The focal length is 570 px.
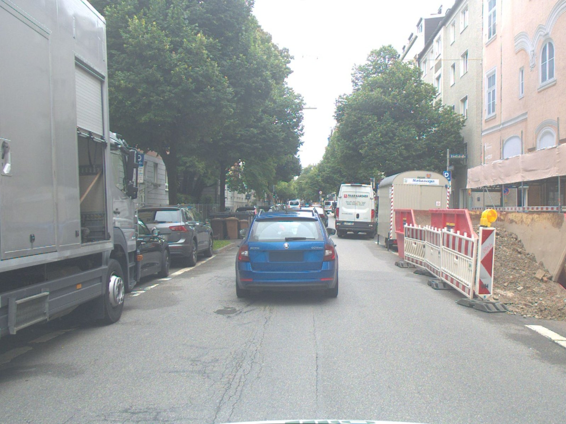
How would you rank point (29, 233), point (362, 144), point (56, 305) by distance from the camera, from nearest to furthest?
point (29, 233) → point (56, 305) → point (362, 144)

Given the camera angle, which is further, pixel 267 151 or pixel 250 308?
pixel 267 151

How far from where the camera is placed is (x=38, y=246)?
17.5 ft

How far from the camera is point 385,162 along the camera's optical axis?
35357 mm

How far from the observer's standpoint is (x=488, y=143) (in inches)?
1059

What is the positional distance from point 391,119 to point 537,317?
26.0 metres

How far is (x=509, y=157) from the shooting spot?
22133 mm

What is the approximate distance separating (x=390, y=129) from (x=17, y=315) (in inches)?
1185

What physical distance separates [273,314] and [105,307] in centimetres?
232

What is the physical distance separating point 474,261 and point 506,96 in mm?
17337

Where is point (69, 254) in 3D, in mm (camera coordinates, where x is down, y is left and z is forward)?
(423, 2199, 5965)

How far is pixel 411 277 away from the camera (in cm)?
1269

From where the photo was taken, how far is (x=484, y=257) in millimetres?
9102

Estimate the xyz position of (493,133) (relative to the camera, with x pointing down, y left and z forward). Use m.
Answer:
(-3.47, -9.77, 26.18)

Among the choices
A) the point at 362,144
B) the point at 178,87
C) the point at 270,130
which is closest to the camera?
the point at 178,87

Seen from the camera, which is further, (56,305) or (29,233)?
(56,305)

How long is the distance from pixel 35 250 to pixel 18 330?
0.71m

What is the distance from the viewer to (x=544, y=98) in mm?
20417

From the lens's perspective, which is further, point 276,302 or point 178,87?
point 178,87

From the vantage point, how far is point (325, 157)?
7378cm

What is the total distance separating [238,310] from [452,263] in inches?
178

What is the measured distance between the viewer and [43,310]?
17.9 feet

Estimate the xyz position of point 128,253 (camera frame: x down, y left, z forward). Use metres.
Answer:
(0.59, 2.29, 8.56)
